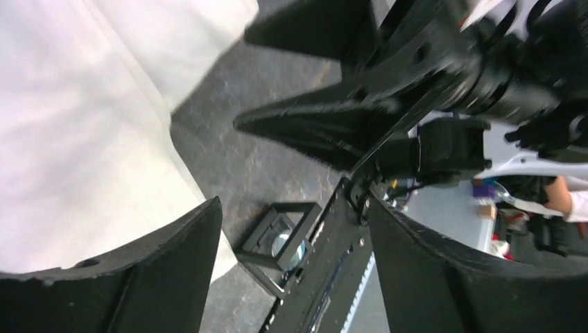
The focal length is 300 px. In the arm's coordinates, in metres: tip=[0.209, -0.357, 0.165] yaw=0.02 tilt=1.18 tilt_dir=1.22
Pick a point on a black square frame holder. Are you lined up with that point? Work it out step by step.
Black square frame holder: pixel (252, 259)
Going straight down, the gripper lands at: (182, 210)
Error right in the image ≈ 0.057 m
Error up in the image ≈ -0.044 m
Image right, in the arm's axes = (cos(yaw), sin(yaw)) = (cos(0.02), sin(0.02)) = (1.000, 0.020)
Image up, in the arm's axes = (-sin(yaw), cos(yaw)) = (-0.020, 1.000)
Move = error right × image right + error up × image up = 0.057 × (1.000, 0.020) + (-0.044) × (-0.020, 1.000) = (0.058, -0.043) m
Target = tip + move = (0.209, -0.357) + (0.058, -0.043) = (0.267, -0.400) m
Length of the move = √(0.058² + (-0.043)²) = 0.072 m
Lined up (within 0.02 m)? 0.072 ≥ 0.02, so no
